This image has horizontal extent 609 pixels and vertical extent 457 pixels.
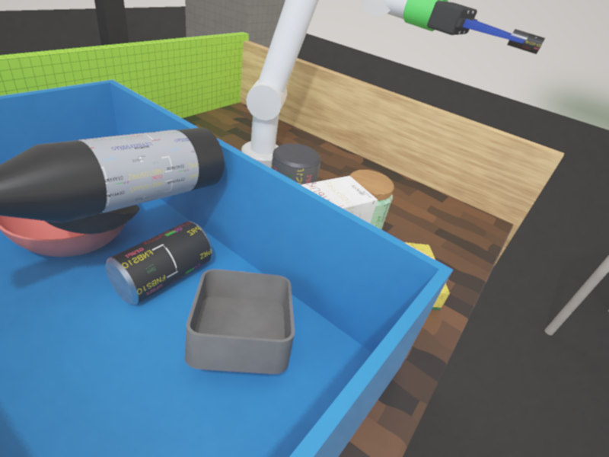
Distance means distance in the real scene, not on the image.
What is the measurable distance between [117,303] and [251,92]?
43.4 cm

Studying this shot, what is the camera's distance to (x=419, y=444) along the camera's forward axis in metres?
1.017

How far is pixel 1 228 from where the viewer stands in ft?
1.529

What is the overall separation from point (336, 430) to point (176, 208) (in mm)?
492

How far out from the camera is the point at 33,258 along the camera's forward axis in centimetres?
52.0

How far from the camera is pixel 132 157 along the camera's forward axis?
1.279ft

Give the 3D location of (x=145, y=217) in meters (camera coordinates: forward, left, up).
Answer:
(0.624, 0.262, 0.018)

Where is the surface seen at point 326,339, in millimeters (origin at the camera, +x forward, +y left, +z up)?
(489, -29, -142)

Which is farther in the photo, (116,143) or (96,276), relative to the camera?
(96,276)

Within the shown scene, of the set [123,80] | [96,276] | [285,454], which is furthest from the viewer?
[123,80]

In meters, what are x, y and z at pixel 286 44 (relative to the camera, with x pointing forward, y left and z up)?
(0.658, 0.031, 0.318)

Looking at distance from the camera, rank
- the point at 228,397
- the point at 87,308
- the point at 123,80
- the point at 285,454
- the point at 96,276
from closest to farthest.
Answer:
the point at 285,454 → the point at 228,397 → the point at 87,308 → the point at 96,276 → the point at 123,80

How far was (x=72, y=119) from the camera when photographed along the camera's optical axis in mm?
599

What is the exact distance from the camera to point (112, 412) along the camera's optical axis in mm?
380

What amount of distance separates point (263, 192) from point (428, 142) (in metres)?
0.484

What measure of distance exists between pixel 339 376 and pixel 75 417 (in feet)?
0.905

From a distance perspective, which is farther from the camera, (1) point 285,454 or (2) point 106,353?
(2) point 106,353

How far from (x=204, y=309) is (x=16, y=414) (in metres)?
0.197

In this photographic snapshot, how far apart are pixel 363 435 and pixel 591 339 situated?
1.443 m

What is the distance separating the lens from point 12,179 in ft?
1.063

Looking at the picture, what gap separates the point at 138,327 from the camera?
0.460 metres

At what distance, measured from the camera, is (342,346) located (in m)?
0.484
